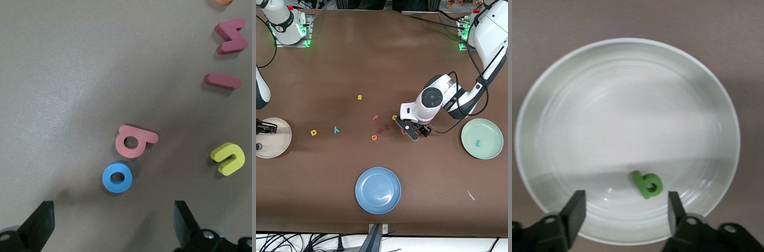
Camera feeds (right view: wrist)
### Need the vertical delta between the gripper's pointing axis and the beige plate near 629,105 in end-effector coordinates. Roughly is fine.
up by 8 cm

### Depth estimate for the beige plate near 629,105, please. Roughly is fine.
19 cm

